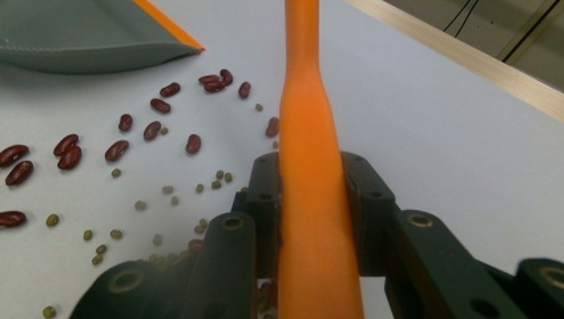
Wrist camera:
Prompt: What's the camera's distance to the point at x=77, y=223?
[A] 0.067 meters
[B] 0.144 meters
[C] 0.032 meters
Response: B

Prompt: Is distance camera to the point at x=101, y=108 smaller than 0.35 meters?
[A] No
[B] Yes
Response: B

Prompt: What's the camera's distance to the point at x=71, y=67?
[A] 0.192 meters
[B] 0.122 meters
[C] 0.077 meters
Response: A

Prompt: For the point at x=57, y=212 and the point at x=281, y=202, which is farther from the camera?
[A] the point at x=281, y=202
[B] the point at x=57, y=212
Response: B

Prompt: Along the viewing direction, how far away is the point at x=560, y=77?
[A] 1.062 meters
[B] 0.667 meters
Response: A

